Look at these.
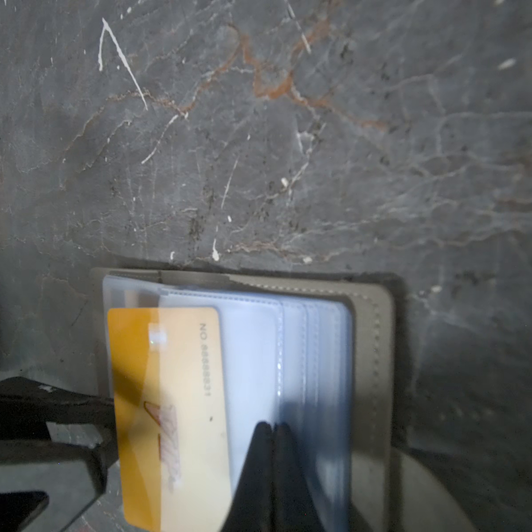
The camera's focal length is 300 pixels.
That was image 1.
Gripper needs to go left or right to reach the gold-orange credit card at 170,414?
left
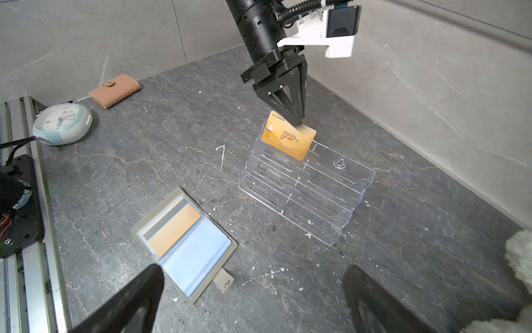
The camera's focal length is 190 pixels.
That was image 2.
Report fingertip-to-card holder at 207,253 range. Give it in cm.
24.0
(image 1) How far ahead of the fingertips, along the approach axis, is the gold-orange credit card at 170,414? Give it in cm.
1.5
